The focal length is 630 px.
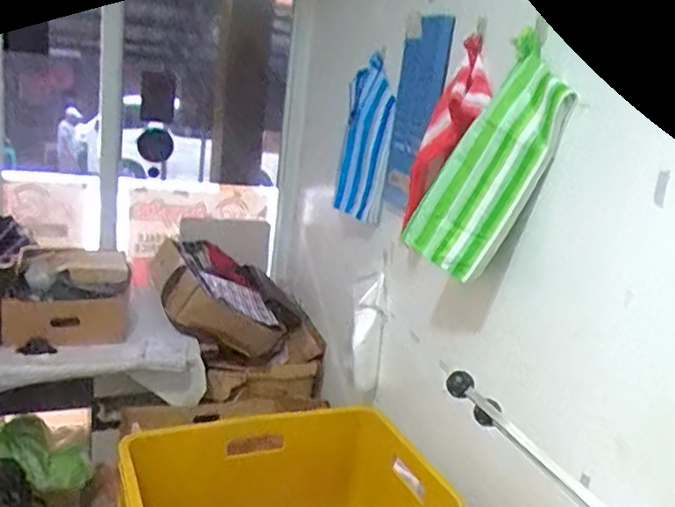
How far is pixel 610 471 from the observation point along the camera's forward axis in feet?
3.372

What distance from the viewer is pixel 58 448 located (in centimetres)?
244.5

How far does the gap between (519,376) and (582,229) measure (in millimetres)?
360

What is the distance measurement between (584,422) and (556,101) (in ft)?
1.874

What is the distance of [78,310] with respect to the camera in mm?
2061

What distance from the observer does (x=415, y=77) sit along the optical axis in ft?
5.253

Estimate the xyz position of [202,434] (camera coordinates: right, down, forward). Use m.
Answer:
(-0.249, 0.335, 1.167)

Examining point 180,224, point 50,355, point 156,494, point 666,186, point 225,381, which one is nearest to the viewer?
point 666,186

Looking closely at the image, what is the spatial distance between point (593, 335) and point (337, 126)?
1.502m

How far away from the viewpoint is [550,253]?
120.3 cm

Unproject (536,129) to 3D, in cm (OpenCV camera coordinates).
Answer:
(36.8, -22.9, 116.6)

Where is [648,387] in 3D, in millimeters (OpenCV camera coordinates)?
(478, 205, 970)

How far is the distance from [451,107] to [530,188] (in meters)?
0.252

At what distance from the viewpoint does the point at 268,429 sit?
1.212 meters

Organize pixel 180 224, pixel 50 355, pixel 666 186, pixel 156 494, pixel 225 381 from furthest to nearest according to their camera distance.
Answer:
pixel 180 224, pixel 225 381, pixel 50 355, pixel 156 494, pixel 666 186

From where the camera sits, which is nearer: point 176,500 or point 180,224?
point 176,500

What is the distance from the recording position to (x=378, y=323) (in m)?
1.834

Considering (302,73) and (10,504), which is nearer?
(10,504)

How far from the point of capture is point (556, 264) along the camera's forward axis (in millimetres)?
1193

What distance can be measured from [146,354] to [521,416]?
1288mm

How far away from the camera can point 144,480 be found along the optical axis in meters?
1.153

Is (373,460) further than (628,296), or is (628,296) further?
(373,460)

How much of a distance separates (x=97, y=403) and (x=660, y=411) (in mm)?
1815
